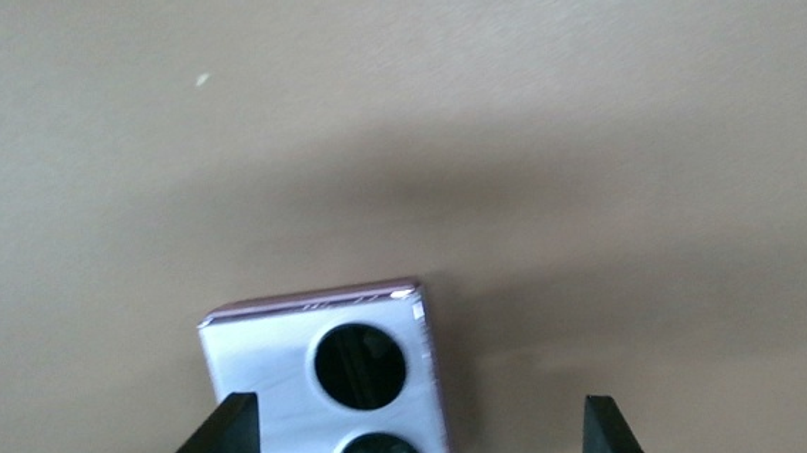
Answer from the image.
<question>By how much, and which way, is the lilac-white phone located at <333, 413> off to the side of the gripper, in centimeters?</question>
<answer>Left: 3.2 cm.</answer>
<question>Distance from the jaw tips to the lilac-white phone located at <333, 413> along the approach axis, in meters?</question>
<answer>0.020 m.</answer>
